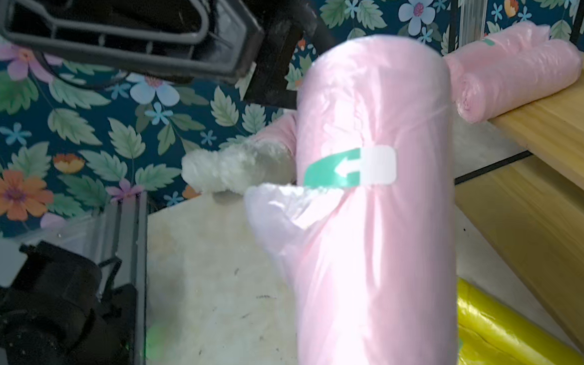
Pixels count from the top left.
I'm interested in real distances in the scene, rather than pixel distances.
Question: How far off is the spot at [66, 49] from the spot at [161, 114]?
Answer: ~56.0 centimeters

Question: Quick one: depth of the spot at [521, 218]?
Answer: ~42.0 centimeters

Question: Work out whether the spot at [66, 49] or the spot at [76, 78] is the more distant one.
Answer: the spot at [76, 78]

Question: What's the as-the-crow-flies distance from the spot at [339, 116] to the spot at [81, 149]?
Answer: ~66.0 centimeters

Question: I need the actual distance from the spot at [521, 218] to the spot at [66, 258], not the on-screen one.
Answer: ~54.1 centimeters

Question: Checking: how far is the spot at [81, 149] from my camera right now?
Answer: ~64.3 centimeters

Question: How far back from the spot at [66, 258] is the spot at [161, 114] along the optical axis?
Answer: ~26.4 centimeters

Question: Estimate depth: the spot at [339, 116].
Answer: ~8.0 centimeters

